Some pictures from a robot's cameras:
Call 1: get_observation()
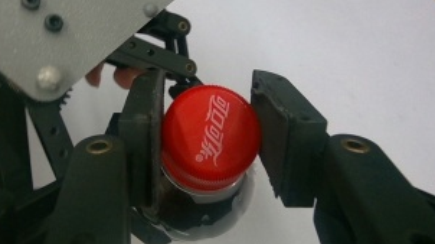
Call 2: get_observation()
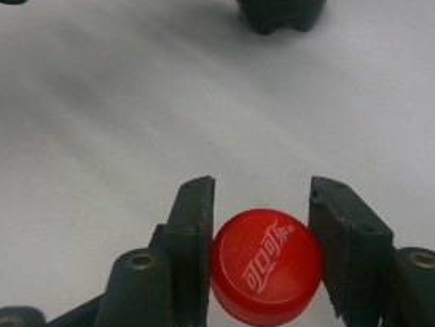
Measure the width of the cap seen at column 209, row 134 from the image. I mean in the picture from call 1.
Approx. 2.7 cm.
